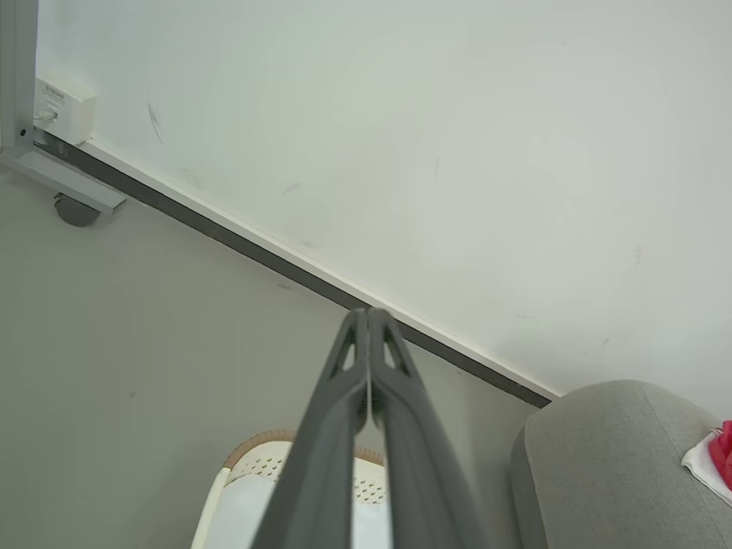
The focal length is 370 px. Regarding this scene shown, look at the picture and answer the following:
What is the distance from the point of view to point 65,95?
601 mm

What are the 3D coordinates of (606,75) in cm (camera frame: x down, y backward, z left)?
(-29.5, -55.2, -35.6)

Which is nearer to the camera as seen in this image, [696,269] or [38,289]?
[38,289]

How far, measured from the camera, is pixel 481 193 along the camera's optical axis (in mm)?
672

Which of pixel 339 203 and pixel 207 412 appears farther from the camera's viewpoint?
pixel 339 203

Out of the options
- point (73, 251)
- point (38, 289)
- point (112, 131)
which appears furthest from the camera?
point (112, 131)

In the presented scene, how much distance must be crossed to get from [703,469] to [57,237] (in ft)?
3.328

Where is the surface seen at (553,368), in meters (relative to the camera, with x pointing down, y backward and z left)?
(0.230, -0.894, -0.456)

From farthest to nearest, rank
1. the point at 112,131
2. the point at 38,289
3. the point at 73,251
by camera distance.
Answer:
1. the point at 112,131
2. the point at 73,251
3. the point at 38,289

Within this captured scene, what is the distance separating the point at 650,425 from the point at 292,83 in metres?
0.759

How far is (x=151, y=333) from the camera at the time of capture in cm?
56.4

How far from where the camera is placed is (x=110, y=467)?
418 mm

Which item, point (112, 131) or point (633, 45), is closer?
point (633, 45)

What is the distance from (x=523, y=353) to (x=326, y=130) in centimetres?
66.1

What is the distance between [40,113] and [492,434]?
106.3 centimetres

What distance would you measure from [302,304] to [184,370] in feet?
0.937

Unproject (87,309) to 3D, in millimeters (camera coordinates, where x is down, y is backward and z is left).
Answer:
(52, -539, 418)

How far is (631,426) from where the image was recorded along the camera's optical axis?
1.766ft

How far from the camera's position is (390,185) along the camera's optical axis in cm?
68.4

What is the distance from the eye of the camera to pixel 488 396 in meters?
0.895

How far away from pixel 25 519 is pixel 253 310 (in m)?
0.426

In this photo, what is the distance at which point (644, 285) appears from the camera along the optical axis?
2.426 ft

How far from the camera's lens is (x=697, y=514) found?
42.4 centimetres
